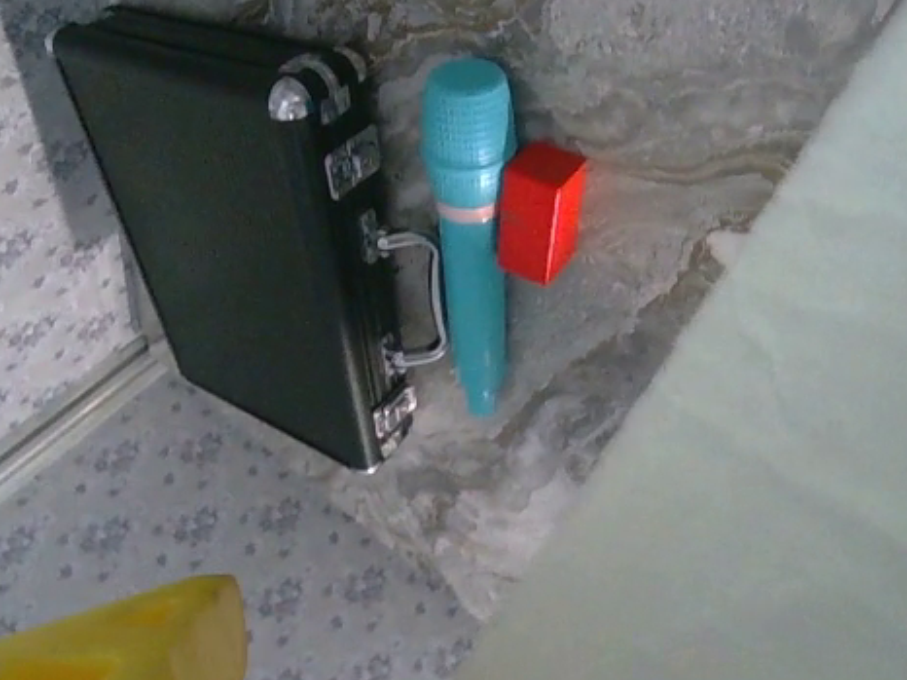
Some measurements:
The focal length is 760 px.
If a slot were cut just big enough for the black case at x=232, y=139 to pass through lying flat, could the red block at x=544, y=178 also pass through it?
=> yes
Two boxes are each made to snugly fit one item, the red block at x=544, y=178 or the black case at x=232, y=139. Which box is made for the black case at x=232, y=139, the bigger box or the smaller box?
=> the bigger box
